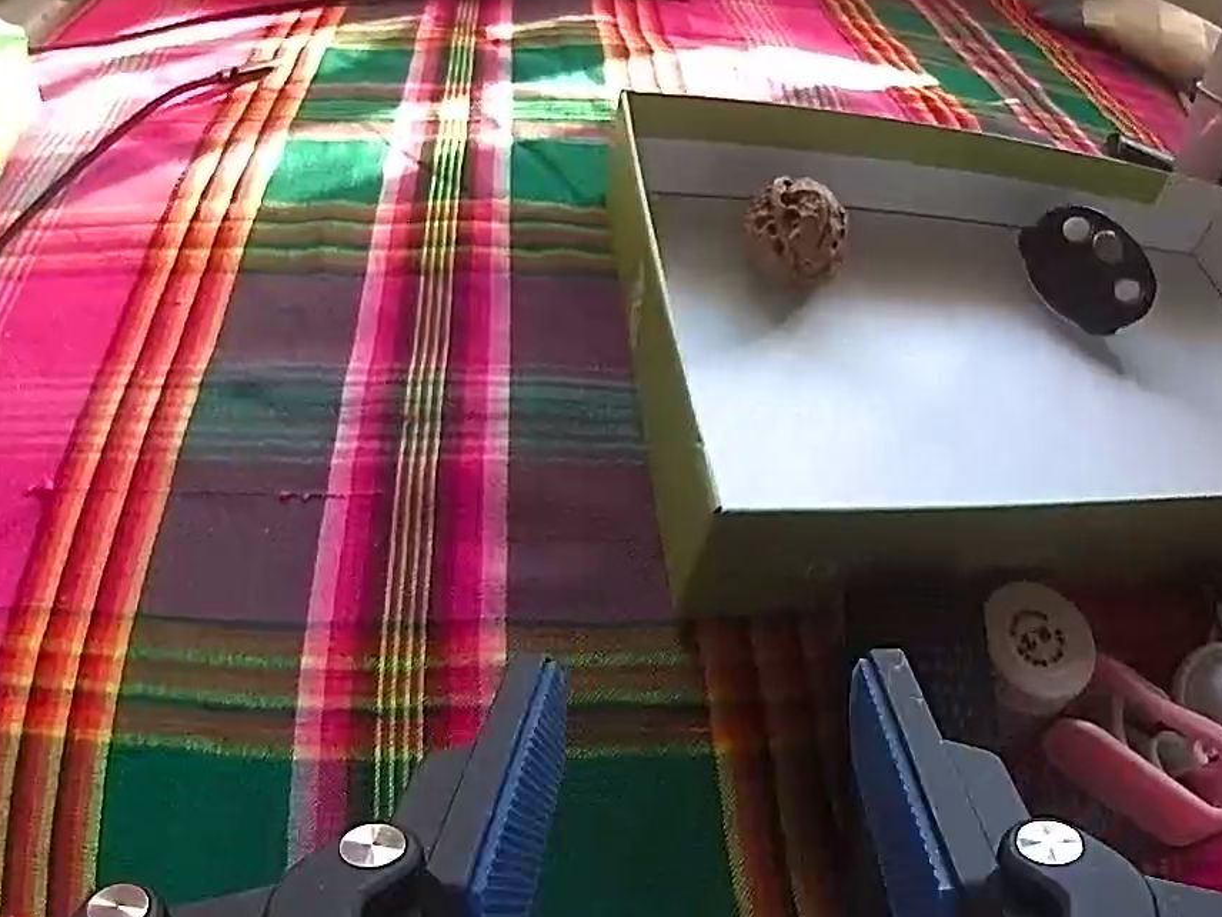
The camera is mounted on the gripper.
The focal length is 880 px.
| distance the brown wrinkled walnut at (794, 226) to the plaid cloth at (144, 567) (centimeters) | 18 |
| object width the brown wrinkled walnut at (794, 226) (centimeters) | 3 |
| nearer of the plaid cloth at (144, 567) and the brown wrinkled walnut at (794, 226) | plaid cloth |
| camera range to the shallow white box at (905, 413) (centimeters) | 22 |
